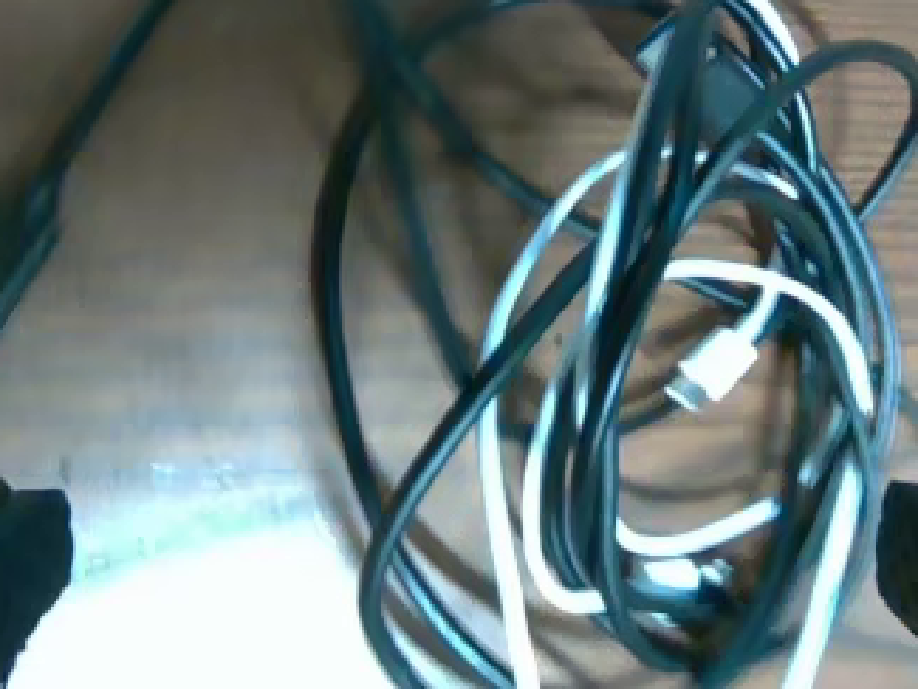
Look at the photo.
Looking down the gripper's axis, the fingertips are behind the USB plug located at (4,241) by eight centimetres.
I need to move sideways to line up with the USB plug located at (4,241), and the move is nine centimetres left.
